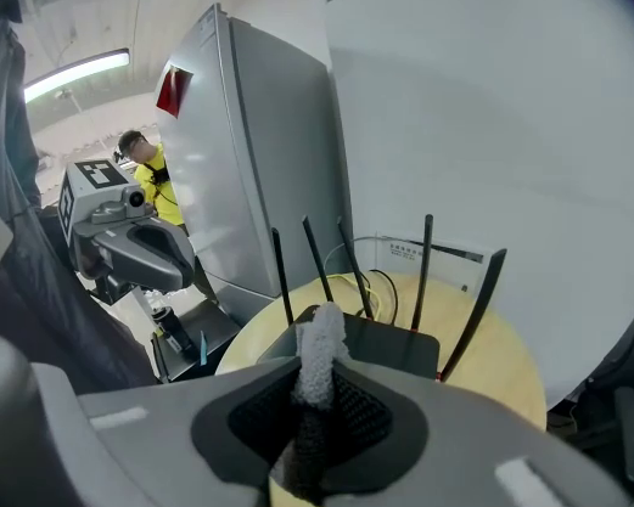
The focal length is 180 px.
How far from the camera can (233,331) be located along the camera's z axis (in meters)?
0.69

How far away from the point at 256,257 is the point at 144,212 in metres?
0.34

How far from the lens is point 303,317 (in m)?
0.34

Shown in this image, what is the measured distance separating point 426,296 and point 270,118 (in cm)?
60.0

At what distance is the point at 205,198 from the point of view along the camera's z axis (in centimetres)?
52.7

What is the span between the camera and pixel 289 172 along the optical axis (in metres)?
0.52

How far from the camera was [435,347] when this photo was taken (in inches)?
8.96

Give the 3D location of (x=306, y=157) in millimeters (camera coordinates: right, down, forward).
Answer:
(-34, -319, 576)

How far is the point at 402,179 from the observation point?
1.491ft

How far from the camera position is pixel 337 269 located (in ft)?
2.89

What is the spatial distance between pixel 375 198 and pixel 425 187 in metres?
0.15

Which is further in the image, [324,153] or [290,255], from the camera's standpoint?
[324,153]

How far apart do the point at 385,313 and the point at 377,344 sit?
13.3cm

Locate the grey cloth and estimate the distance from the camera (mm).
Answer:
[320, 341], 99 mm

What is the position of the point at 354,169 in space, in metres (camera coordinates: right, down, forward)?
(0.117, -0.261, 0.544)

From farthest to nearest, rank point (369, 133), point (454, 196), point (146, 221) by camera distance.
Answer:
point (369, 133) → point (454, 196) → point (146, 221)

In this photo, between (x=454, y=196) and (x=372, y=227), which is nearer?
(x=454, y=196)

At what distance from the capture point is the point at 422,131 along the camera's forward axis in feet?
1.21
